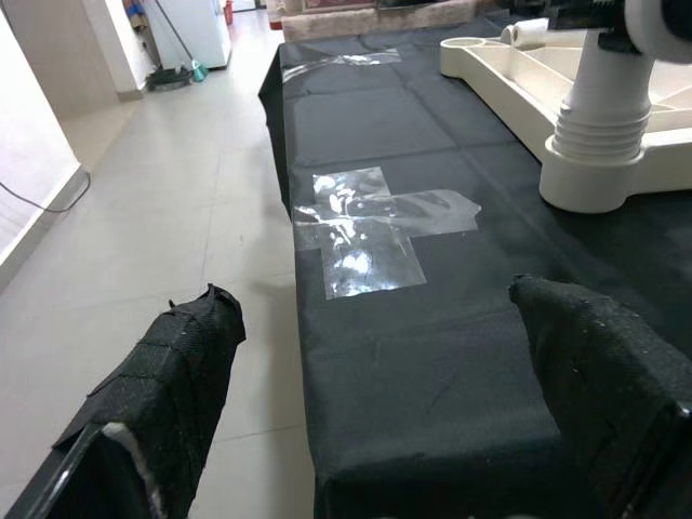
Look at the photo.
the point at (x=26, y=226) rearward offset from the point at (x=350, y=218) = 1.231 meters.
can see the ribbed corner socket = Yes.
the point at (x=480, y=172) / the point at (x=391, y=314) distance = 0.167 meters.
